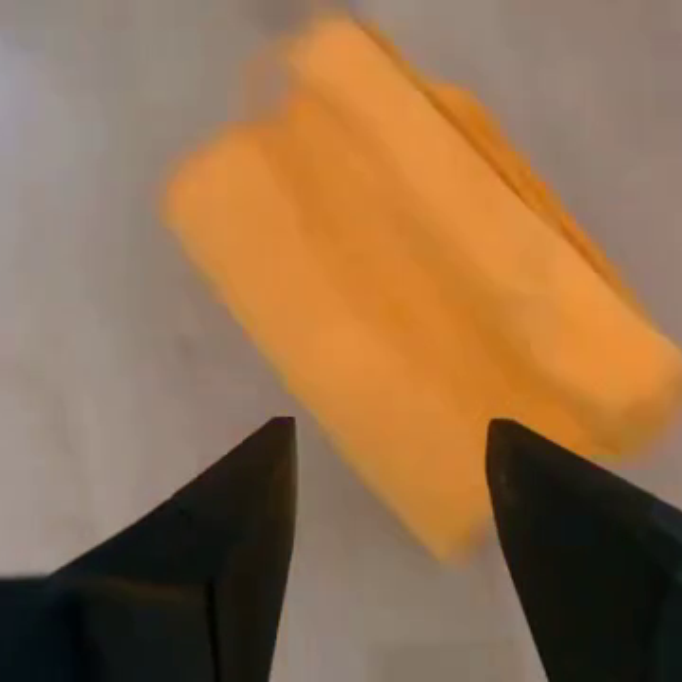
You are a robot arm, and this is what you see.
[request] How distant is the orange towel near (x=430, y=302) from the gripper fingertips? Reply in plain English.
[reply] Something like 7.8 cm.
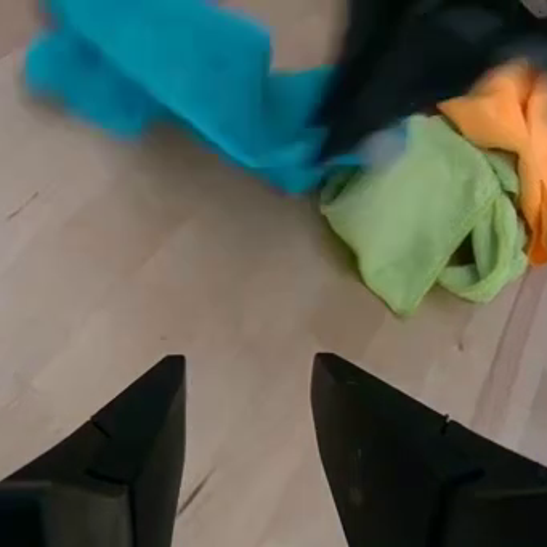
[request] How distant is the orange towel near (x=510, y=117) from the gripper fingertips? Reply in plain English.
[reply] Something like 42.0 cm.
